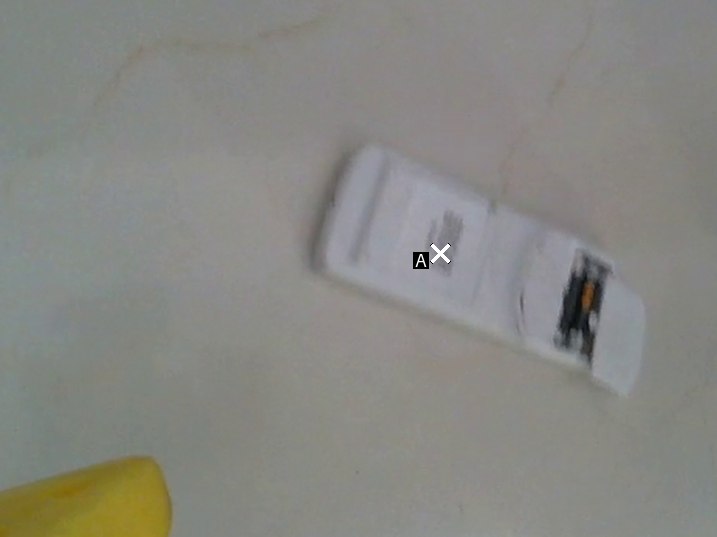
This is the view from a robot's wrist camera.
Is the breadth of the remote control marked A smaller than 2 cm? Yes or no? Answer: No
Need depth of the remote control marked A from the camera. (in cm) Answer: Approximately 24.4 cm
